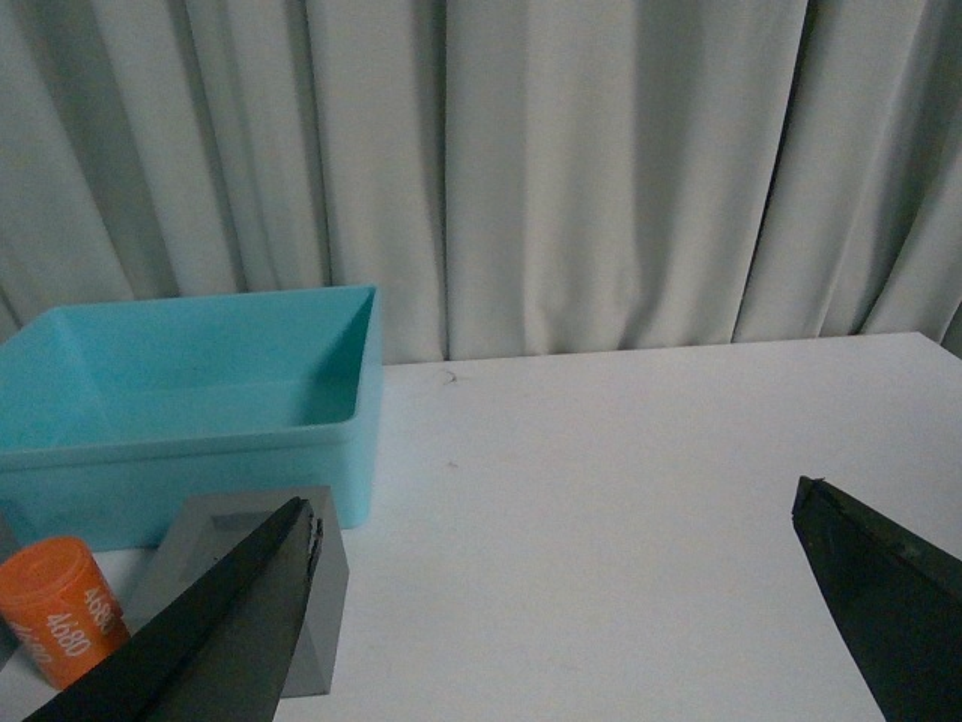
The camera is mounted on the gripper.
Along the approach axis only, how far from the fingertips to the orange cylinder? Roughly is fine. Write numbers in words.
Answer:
thirteen centimetres
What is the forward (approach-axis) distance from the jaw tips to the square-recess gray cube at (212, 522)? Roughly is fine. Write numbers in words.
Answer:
eighteen centimetres
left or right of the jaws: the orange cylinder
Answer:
left
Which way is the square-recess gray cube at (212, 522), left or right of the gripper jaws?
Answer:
left
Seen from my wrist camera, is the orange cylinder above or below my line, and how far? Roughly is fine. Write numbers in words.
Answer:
down: twenty centimetres
